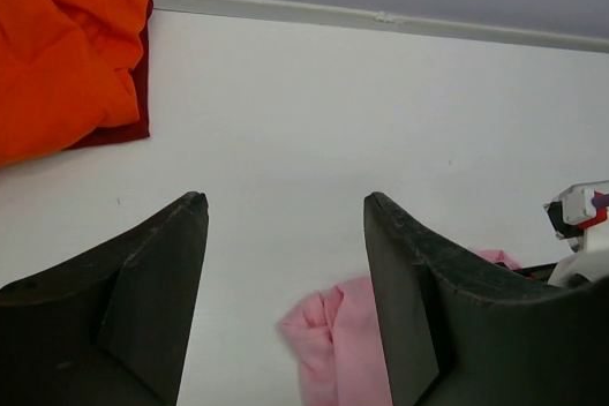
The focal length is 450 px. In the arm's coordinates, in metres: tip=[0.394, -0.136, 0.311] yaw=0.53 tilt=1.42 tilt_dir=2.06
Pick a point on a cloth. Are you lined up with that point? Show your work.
Cloth: pixel (38, 46)
Going straight down, the gripper lands at: (225, 330)
Error right in the picture ≈ -0.199 m
Error up in the picture ≈ 0.238 m
Picture right, in the arm's axes = (cos(yaw), sin(yaw)) = (cos(0.53), sin(0.53)) = (0.863, 0.506)
Picture up, in the arm's axes = (-sin(yaw), cos(yaw)) = (-0.506, 0.863)
Move = error right × picture right + error up × picture up = -0.199 × (0.863, 0.506) + 0.238 × (-0.506, 0.863) = (-0.292, 0.105) m
Target = tip + move = (0.394, -0.136) + (-0.292, 0.105) = (0.102, -0.031) m
Length of the move = √((-0.292)² + 0.105²) = 0.310 m
Lined up (within 0.02 m)? 0.310 ≥ 0.02, so no
